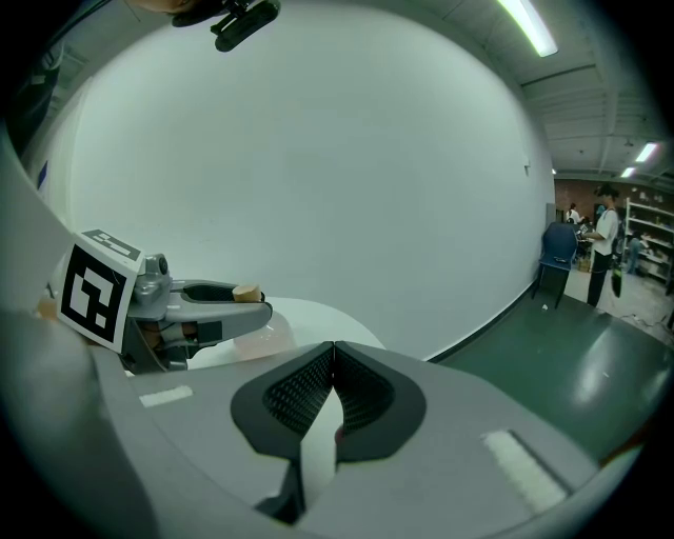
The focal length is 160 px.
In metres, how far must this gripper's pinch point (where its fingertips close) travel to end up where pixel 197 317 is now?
0.10

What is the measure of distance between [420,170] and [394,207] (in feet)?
0.61

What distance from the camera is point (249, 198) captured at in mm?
385

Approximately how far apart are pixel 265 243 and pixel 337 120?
429 mm

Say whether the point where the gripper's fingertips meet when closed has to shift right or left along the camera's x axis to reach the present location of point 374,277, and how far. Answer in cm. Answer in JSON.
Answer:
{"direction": "right", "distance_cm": 13.5}

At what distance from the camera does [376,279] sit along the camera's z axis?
21.30 inches

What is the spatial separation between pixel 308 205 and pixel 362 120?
33.5 centimetres

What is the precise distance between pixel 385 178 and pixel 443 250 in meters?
0.38

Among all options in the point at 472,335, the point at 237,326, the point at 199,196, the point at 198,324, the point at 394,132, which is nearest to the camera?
the point at 198,324

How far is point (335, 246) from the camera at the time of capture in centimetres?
47.7

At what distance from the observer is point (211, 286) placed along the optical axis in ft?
0.52

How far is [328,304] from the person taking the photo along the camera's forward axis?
517 millimetres

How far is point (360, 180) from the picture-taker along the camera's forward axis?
0.45 m

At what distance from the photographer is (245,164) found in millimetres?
358

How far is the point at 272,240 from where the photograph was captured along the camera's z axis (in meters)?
0.43

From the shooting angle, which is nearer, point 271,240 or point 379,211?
point 271,240

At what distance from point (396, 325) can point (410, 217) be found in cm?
43.3

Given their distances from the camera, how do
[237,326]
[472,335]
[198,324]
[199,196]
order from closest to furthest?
[198,324], [237,326], [199,196], [472,335]

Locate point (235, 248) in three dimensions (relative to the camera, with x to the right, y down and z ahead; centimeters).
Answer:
(-28.8, -5.2, 40.7)

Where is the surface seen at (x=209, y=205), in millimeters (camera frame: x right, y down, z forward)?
(-356, -172, 359)

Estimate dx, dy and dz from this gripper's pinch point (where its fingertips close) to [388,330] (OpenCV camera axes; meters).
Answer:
(0.217, 0.206, 0.511)

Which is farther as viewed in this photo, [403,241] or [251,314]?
[403,241]

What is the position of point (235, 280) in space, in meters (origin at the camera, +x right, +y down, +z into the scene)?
(-0.300, 0.039, 0.425)

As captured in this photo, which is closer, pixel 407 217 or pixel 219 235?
pixel 219 235

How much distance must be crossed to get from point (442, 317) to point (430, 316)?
104 mm

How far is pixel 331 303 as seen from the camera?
0.52m

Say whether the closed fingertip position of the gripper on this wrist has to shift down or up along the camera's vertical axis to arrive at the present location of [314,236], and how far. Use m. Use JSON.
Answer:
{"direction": "up", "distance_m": 0.143}
